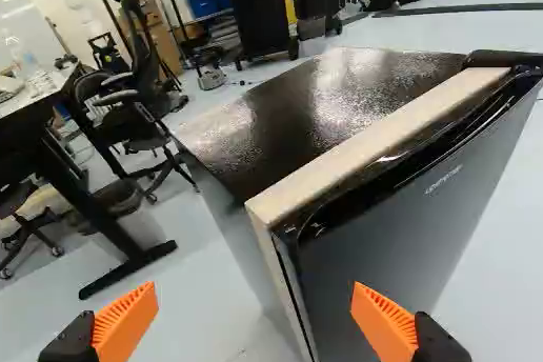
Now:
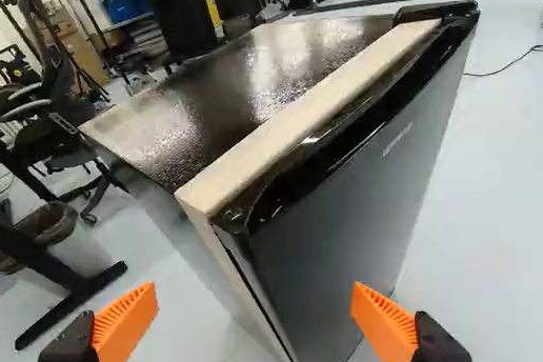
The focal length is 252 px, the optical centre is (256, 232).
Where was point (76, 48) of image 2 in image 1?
[159, 39]
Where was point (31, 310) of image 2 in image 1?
[94, 268]
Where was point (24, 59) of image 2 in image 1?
[115, 46]
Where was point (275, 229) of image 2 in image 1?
[318, 245]
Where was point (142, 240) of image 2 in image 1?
[193, 224]
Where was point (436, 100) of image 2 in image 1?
[491, 145]
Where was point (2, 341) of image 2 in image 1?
[69, 289]
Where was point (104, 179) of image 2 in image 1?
[168, 164]
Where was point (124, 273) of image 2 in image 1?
[174, 250]
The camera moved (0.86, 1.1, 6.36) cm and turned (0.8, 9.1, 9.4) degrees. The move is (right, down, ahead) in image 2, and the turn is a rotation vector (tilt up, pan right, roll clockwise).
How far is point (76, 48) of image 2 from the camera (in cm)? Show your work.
Match in image 1: (159, 39)
Lens distortion: small
Without the rotation = (159, 39) rotated by (-0.8, -9.1, -9.4) degrees = (77, 51)
Shift in y = 51 - 48 = 3 px, too small to triangulate
Depth by eye: about 349.8 cm
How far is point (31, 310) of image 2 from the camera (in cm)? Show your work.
Match in image 1: (94, 268)
Lens distortion: small
Without the rotation = (94, 268) rotated by (-0.8, -9.1, -9.4) degrees = (40, 309)
Shift in x = 40 - 31 = 9 px, too small to triangulate
Depth by eye: about 125.1 cm
